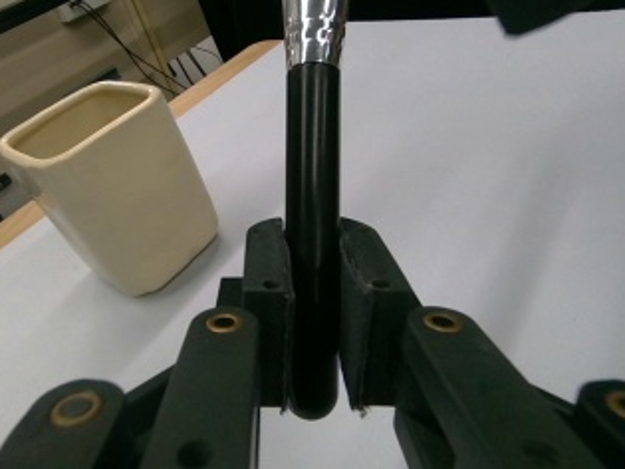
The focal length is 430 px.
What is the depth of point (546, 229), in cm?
23.0
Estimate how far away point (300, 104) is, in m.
0.084
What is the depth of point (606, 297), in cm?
19.3
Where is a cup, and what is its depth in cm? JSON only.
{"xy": [96, 156], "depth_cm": 21.2}
